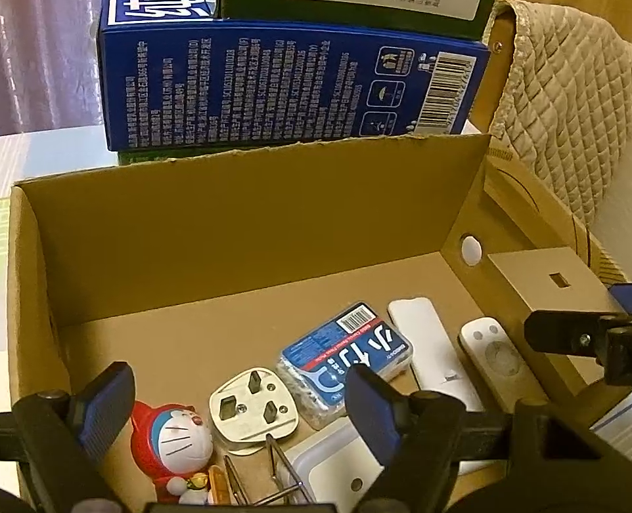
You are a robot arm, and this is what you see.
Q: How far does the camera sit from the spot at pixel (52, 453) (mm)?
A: About 68 mm
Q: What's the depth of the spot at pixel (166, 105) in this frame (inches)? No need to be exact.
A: About 11 in
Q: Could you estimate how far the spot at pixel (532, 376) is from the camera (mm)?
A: About 349 mm
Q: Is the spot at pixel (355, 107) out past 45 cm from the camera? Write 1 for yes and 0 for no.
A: 0
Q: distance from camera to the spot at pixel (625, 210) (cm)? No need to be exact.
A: About 88 cm
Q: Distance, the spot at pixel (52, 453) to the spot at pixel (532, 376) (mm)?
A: About 358 mm
